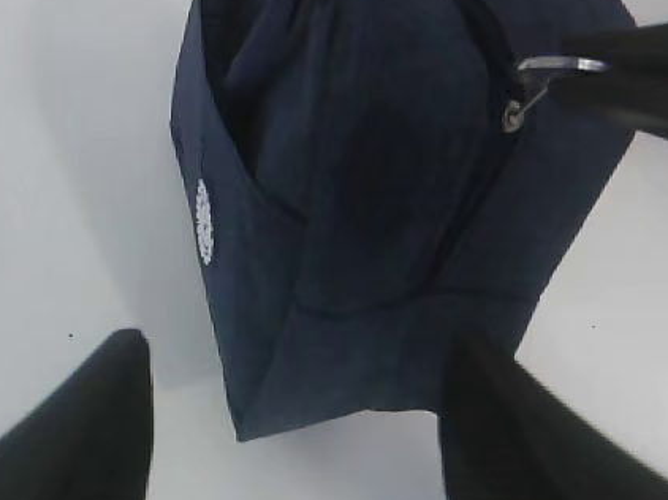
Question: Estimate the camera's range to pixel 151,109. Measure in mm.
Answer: Roughly 443 mm from the viewpoint.

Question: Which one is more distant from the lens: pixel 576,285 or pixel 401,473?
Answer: It's pixel 576,285.

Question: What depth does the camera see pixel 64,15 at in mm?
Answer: Estimated at 460 mm.

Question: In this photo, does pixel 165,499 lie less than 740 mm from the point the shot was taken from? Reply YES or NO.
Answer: YES.

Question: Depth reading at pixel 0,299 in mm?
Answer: Around 369 mm.

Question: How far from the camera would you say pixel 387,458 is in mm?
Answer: Approximately 384 mm.

